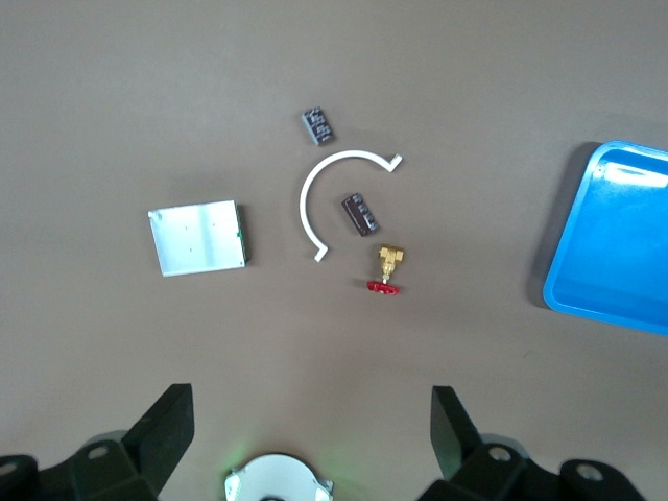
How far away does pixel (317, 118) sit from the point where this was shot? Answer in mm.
574 millimetres.
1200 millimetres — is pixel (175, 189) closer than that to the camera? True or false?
True.
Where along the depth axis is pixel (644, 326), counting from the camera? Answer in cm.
62.8 centimetres.
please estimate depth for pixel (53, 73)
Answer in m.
0.585 metres.
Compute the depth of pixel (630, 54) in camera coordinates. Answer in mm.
571 millimetres.
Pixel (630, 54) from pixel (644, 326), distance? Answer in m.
0.405 metres.
